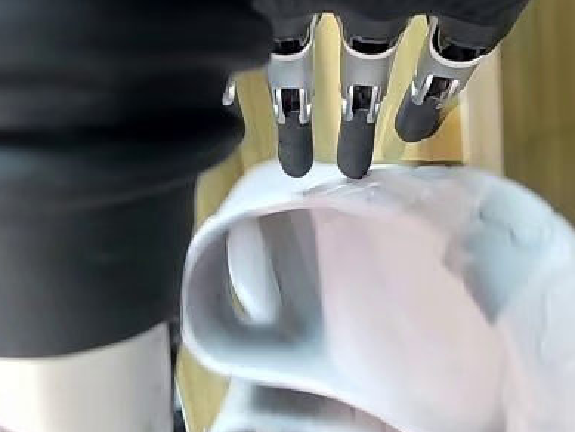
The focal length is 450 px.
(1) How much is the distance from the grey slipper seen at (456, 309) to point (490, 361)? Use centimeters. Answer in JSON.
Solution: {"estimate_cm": 1.9}
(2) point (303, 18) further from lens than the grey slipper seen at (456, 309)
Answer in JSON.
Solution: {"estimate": false}
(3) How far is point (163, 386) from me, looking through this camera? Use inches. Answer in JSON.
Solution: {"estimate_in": 2.6}
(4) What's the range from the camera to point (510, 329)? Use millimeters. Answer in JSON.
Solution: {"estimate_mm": 130}
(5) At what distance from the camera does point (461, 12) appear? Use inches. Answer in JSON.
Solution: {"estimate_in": 2.9}
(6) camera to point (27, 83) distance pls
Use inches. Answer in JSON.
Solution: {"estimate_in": 1.7}
